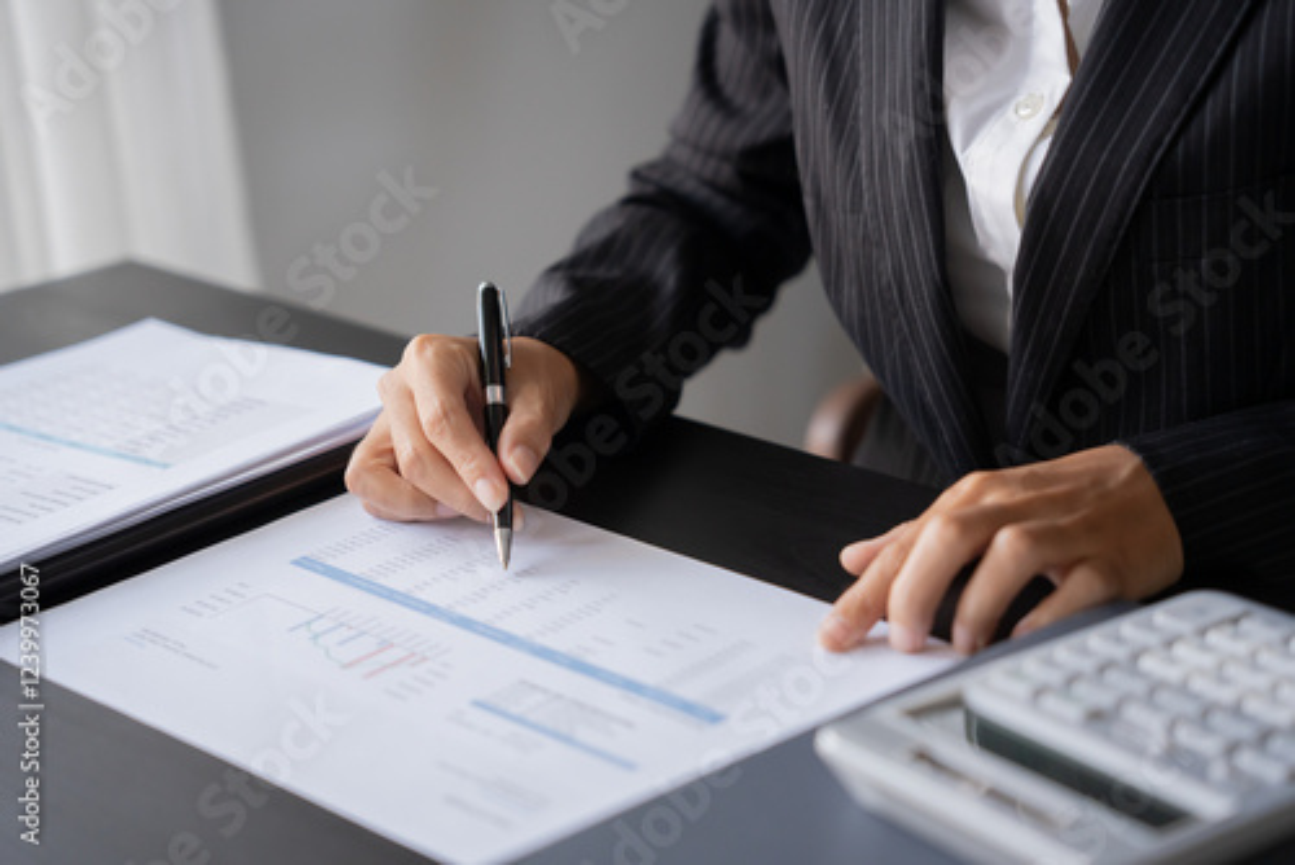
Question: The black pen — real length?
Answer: 0.132 m

